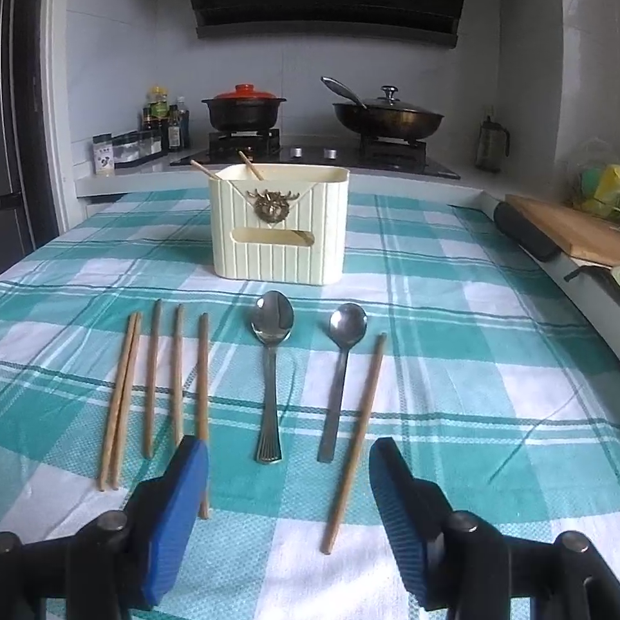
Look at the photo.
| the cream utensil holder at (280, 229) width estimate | 157 mm |
